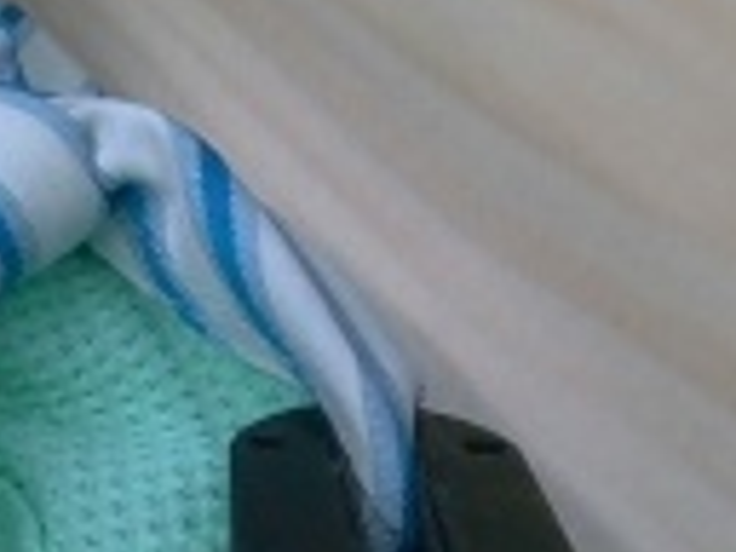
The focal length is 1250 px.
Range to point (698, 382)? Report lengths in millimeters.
141

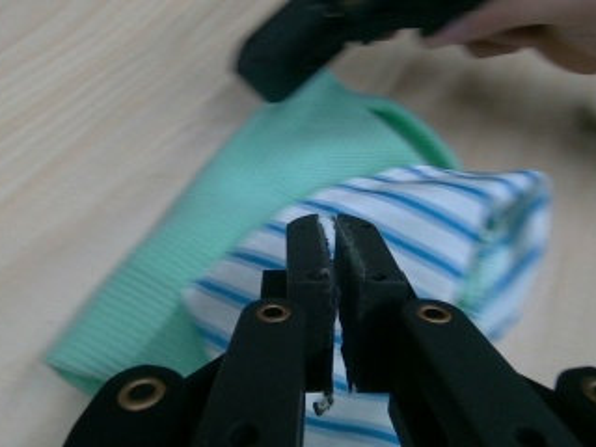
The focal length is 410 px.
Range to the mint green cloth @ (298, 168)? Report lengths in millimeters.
180

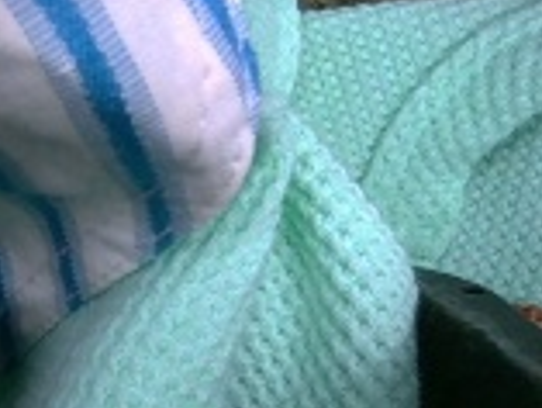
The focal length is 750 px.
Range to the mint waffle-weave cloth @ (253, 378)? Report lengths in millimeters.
94

